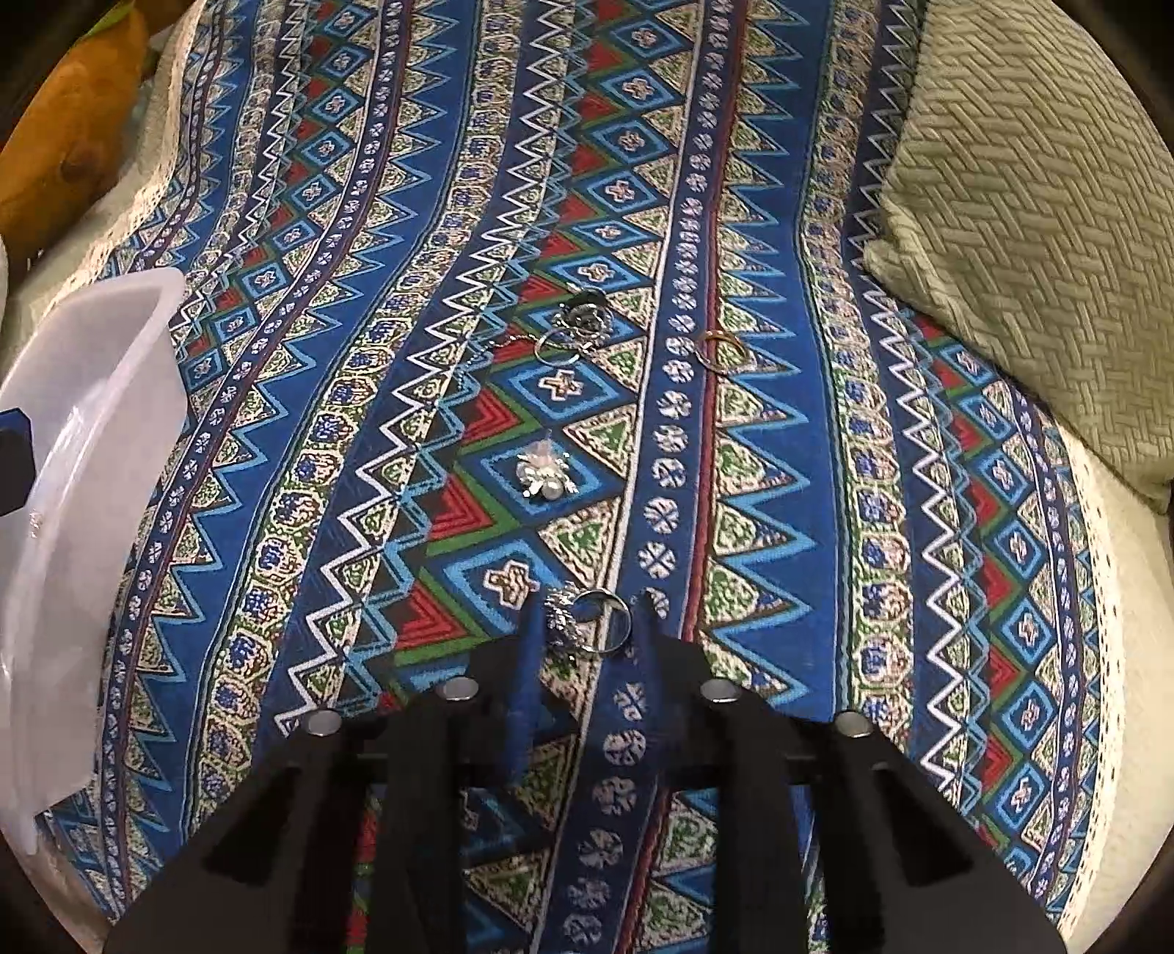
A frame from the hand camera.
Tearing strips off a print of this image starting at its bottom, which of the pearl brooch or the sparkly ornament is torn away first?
the sparkly ornament

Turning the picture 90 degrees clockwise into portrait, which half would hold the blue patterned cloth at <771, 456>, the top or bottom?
bottom

